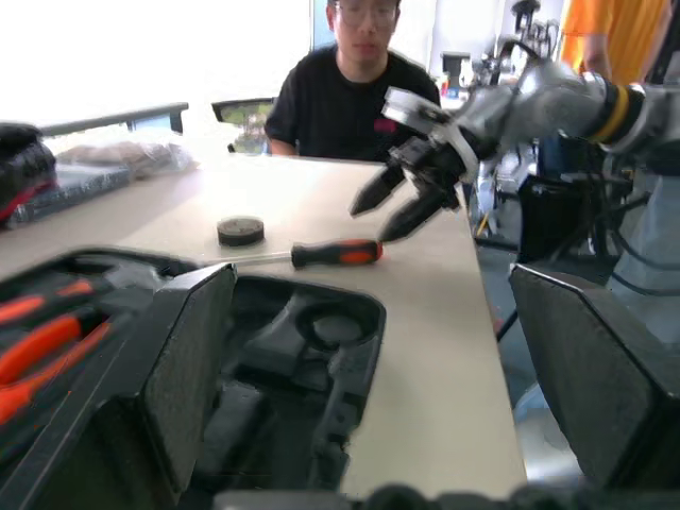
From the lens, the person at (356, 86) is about 97.9 centimeters away.
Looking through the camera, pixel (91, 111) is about 109.3 centimeters away.
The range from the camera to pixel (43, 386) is 21.9 centimeters.
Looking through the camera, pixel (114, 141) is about 70.4 centimeters away.
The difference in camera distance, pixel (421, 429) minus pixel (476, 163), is -15.4 centimeters.
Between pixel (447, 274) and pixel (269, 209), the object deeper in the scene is pixel (269, 209).
